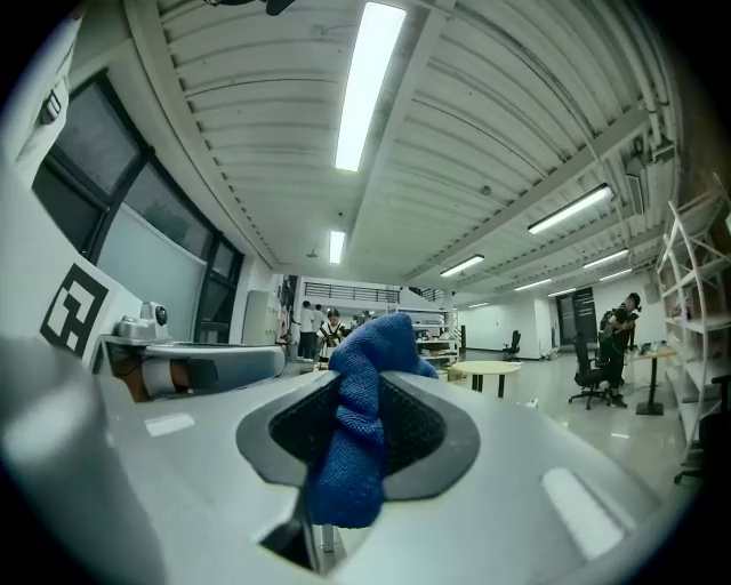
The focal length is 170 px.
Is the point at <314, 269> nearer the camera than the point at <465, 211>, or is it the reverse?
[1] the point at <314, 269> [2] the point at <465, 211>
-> 2
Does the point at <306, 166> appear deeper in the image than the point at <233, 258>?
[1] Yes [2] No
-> 2
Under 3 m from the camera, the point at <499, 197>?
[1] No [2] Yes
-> 2
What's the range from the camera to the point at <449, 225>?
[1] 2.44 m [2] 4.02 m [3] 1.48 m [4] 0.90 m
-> 1
